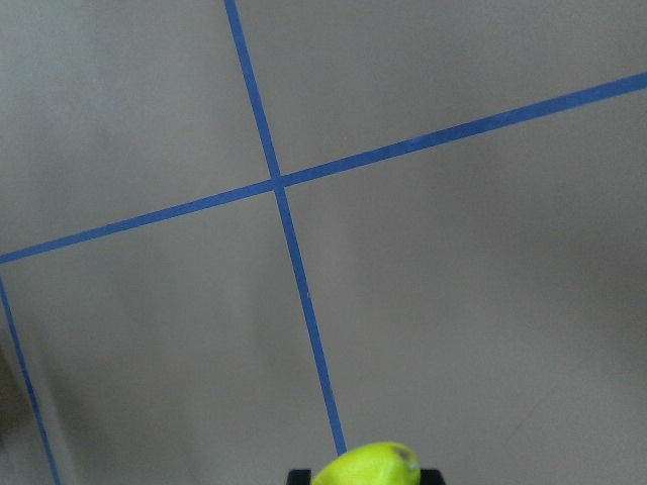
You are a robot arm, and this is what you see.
I'd like the distance from the camera to the surface at <374, 111>. [inches] Answer: 14.6 inches.
Which is farther from the spot the photo was taken from, the surface at <37, 427> or the surface at <296, 303>? Answer: The surface at <37, 427>.
In terms of distance from the camera, does the surface at <70, 206> exceed the surface at <474, 421>? Answer: Yes.
Kindly provide the distance between the surface at <374, 111> and the surface at <37, 427>. [inches] Answer: 22.1 inches.
distance from camera to the surface at <125, 393> (inches)? Answer: 20.3 inches.
Looking at this photo, what's the depth of the surface at <68, 267> (inches)? Answer: 20.5 inches.
Please determine how far apart the surface at <296, 303> and the surface at <474, 421> are. [inches] Answer: 7.0 inches.
how far the surface at <68, 267> from the surface at <125, 393>
[inches] Answer: 6.1 inches.
